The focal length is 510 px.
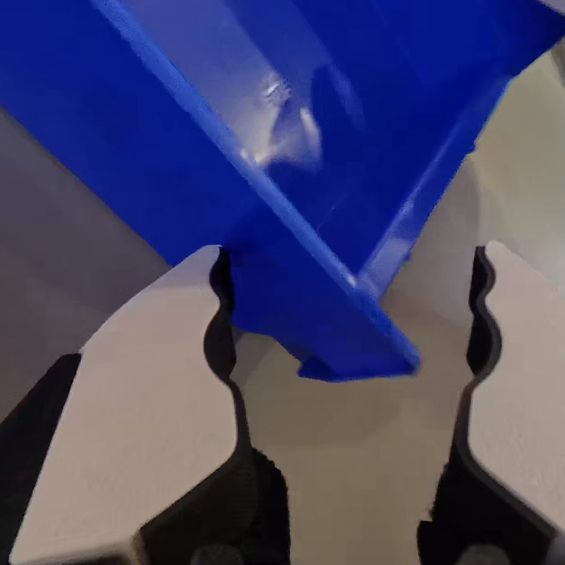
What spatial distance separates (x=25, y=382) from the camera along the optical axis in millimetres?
171

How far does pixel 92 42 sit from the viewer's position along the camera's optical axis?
0.107 m

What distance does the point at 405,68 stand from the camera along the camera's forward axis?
0.929 ft

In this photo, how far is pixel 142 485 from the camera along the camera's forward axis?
7.0cm

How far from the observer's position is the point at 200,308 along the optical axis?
10.3cm

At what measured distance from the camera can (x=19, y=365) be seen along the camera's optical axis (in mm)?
171

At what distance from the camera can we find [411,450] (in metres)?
0.259

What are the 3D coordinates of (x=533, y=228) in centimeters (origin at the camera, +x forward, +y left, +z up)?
(34.8, -18.4, 3.9)

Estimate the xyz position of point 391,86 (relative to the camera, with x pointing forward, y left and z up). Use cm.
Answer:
(27.4, -6.2, 10.7)

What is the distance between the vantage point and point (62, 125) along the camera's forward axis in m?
0.149

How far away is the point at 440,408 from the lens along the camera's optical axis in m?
0.274
